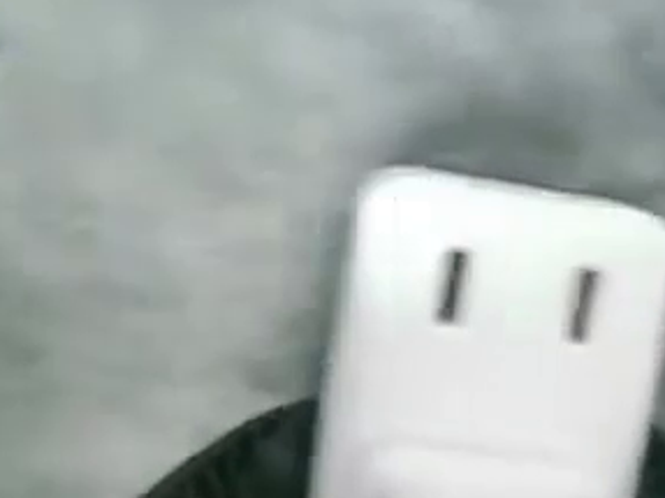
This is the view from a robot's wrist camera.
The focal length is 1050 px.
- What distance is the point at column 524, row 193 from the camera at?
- 99 millimeters
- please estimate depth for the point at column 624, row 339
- 100 millimeters
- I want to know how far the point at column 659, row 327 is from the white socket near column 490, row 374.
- 17 millimeters
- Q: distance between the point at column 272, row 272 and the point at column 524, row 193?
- 33 millimeters
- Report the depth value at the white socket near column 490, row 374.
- 101 millimeters
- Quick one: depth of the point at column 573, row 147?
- 109 millimeters
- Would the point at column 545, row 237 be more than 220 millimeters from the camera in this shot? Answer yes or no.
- no
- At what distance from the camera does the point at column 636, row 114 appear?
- 107 millimeters
